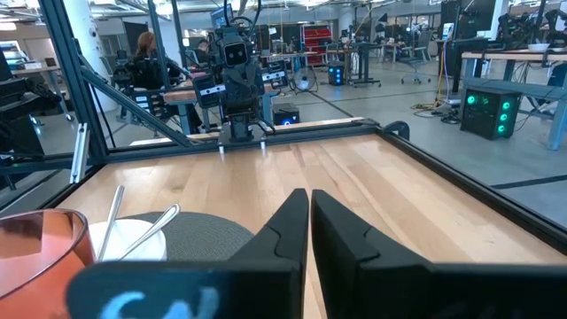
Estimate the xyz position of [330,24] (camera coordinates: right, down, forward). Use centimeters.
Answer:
(76.3, -205.0, 440.7)

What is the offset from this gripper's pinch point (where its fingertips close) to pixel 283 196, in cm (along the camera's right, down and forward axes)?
(-0.8, 5.2, 40.7)

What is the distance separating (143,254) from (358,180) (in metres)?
0.387

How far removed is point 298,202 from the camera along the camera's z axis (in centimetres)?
9.0

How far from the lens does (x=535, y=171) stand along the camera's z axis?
2.067 meters

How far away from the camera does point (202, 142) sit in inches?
30.21

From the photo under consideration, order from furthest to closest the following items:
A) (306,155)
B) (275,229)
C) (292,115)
1. (292,115)
2. (306,155)
3. (275,229)

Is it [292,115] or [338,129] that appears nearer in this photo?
[338,129]

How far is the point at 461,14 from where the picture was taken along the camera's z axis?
115.59 inches

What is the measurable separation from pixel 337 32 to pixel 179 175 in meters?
4.467

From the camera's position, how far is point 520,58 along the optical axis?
2306 mm

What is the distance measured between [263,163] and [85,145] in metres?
0.425

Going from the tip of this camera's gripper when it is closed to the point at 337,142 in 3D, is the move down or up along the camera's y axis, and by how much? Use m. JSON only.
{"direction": "up", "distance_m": 0.057}

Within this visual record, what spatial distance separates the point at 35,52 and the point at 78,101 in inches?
162.51

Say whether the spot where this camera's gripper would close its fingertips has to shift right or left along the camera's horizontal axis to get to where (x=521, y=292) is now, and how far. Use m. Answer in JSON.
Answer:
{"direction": "right", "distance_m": 0.018}

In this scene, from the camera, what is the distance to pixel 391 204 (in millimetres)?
468

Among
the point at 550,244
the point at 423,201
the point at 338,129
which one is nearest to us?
the point at 550,244

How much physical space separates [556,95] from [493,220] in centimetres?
290.3

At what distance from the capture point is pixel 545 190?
1.876m

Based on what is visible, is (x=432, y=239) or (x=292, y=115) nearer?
(x=432, y=239)

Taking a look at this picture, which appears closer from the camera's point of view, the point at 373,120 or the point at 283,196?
the point at 283,196

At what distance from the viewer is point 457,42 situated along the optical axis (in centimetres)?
286.8

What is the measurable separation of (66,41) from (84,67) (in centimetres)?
6.0

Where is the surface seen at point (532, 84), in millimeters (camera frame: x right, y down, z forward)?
(2246, -646, 2532)

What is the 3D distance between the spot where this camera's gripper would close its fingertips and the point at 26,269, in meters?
0.180

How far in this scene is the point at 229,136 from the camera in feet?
2.572

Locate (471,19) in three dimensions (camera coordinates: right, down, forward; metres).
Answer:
(1.921, -1.384, 2.862)
